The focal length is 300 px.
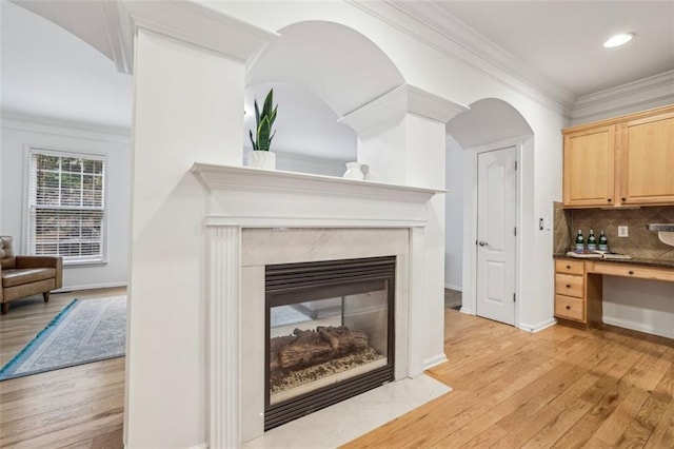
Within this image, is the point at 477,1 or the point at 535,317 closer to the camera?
the point at 477,1

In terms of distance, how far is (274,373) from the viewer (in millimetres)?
1790

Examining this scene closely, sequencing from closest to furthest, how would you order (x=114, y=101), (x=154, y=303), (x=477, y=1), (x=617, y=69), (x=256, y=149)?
1. (x=154, y=303)
2. (x=256, y=149)
3. (x=477, y=1)
4. (x=617, y=69)
5. (x=114, y=101)

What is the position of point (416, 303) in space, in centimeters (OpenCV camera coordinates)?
(59, 58, 223)

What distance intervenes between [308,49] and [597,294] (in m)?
4.00

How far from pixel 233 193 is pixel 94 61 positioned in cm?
290

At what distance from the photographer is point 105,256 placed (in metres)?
5.21

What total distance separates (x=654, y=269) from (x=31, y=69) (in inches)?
257

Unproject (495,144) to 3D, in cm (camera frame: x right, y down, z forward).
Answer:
(189, -95, 358)

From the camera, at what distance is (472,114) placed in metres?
3.20

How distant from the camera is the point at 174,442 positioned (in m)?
1.41

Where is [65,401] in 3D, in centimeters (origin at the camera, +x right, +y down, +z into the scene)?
(-176, 114, 195)

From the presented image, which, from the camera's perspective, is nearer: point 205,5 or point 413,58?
point 205,5

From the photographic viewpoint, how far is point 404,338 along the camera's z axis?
219 cm

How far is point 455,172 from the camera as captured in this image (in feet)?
17.6

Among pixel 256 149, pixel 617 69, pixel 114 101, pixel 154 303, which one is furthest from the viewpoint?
pixel 114 101

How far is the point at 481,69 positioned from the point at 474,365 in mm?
2535

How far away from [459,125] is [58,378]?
14.2 ft

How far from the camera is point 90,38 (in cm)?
165

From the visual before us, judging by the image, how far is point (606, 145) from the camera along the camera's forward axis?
10.5 ft

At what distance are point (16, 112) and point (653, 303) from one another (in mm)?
8571

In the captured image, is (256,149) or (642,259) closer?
(256,149)

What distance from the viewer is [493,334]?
123 inches
